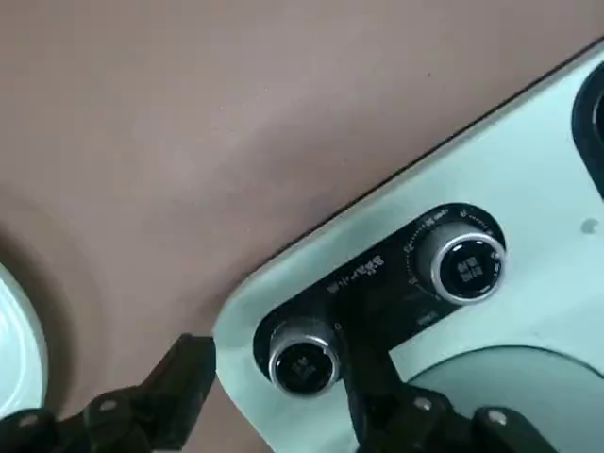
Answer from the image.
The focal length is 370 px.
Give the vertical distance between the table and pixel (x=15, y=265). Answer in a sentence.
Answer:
It's 0.000 m up.
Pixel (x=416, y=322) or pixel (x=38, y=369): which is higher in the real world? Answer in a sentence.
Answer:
It's pixel (x=416, y=322).
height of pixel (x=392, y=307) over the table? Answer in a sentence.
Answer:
It's 0.056 m up.
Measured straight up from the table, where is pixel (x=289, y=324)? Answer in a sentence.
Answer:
It's 0.060 m up.
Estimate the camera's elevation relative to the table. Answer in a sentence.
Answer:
It's 0.221 m up.
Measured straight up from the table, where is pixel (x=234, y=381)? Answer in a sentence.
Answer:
It's 0.055 m up.
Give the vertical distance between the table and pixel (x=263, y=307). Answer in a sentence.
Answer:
It's 0.055 m up.
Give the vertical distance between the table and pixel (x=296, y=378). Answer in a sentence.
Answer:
Its height is 0.075 m.
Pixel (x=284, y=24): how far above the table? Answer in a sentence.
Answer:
It's 0.000 m up.
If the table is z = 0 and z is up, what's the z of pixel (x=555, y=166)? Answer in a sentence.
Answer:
Its height is 0.055 m.
